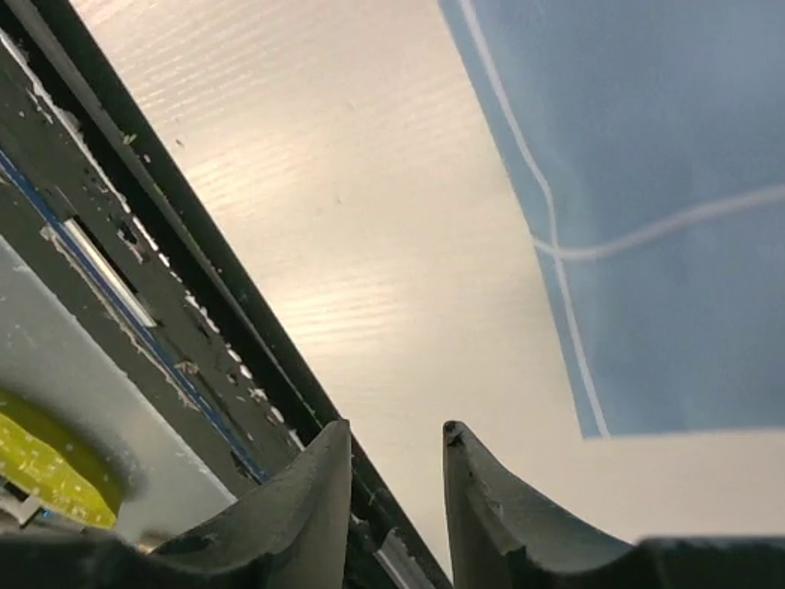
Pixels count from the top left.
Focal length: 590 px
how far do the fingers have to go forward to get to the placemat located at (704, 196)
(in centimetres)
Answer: The placemat located at (704, 196) is 5.4 cm ahead.
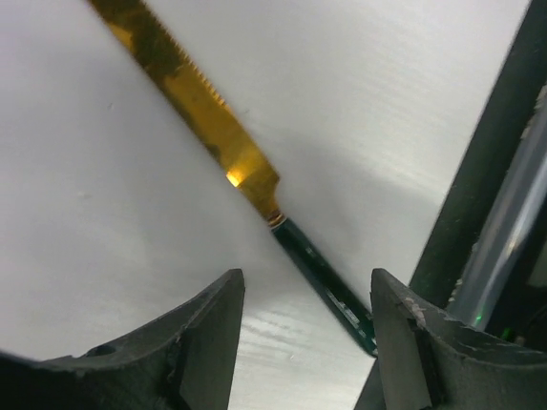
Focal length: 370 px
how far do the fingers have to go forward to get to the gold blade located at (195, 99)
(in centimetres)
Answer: The gold blade located at (195, 99) is 3.7 cm ahead.
